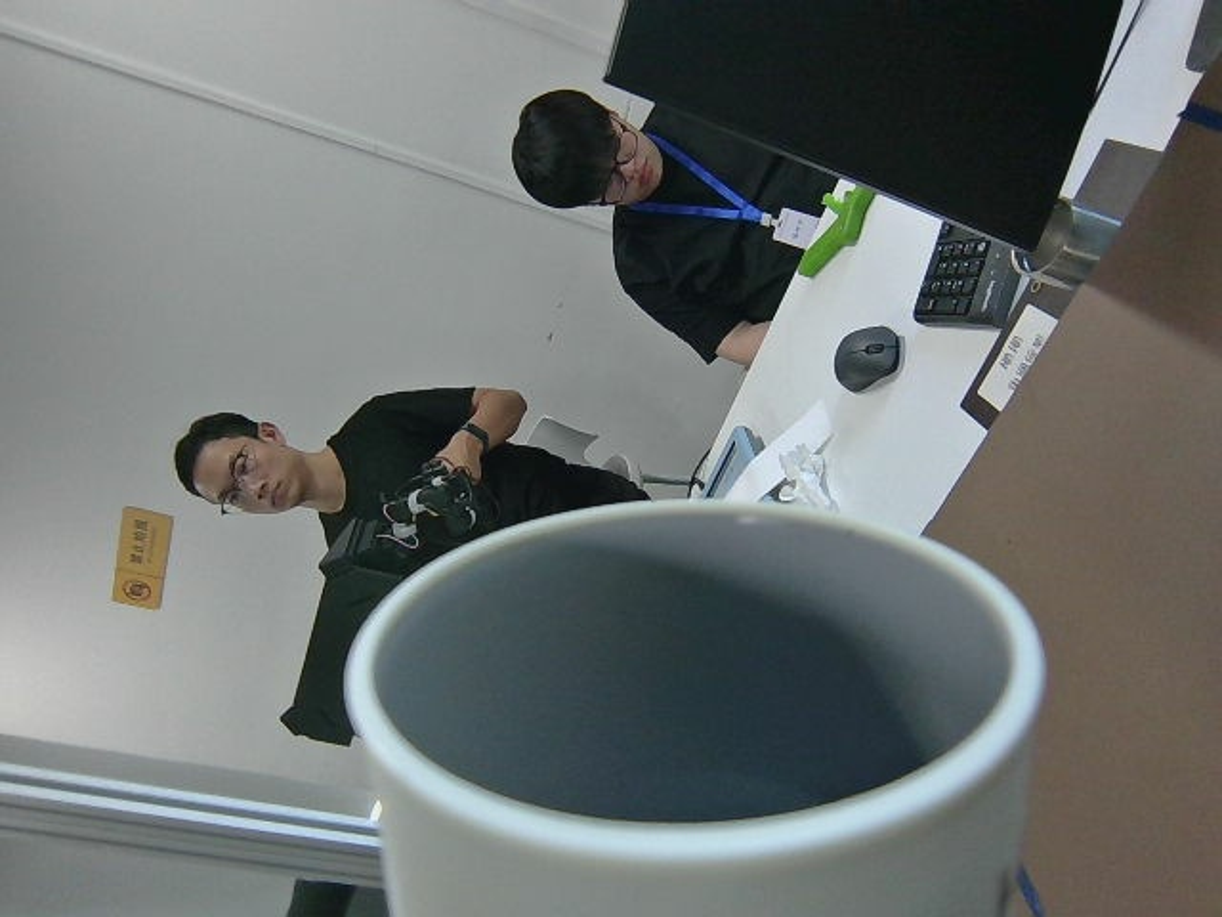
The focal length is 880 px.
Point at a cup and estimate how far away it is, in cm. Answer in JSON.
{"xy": [673, 707], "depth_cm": 14.7}
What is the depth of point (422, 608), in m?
0.120
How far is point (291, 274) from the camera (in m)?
2.436
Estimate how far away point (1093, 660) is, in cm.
51.1
